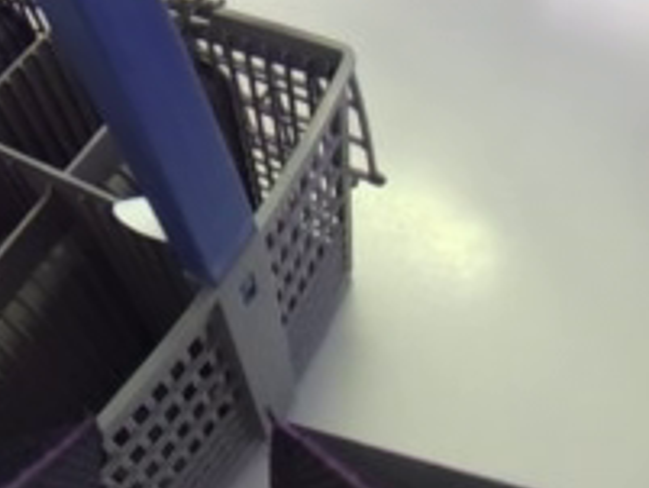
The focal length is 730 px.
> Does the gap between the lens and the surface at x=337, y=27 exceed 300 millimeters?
yes
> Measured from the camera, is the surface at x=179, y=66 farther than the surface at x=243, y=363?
no
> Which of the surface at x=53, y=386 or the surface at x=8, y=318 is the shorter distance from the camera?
the surface at x=8, y=318
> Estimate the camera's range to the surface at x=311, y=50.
210 millimeters
